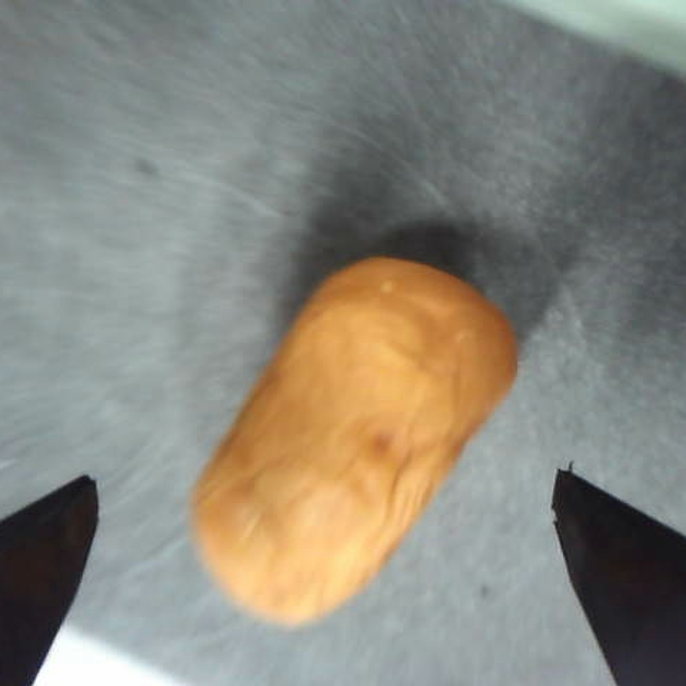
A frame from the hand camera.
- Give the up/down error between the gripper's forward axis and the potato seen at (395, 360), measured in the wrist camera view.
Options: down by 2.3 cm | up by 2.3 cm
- up by 2.3 cm
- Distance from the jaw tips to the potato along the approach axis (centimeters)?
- 1.1 cm
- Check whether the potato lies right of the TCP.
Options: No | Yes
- Yes
